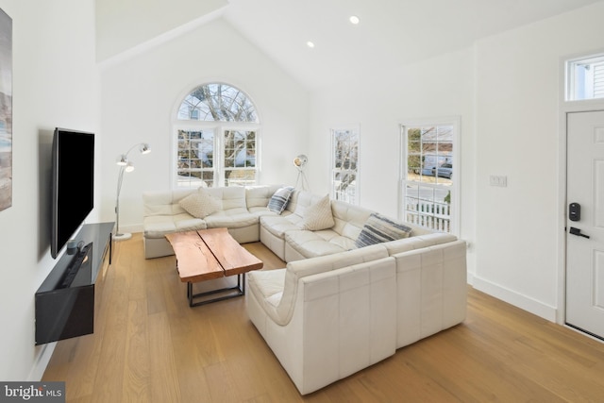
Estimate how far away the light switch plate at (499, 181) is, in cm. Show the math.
Endpoints: (489, 181), (507, 181)
Real span: about 18.8 cm
Span in the image = 507 - 489 = 18 px
Focal length: about 330 px
Distance = focal length * real span / span in the image = 330 * 18.8 / 18 = 344.7 cm
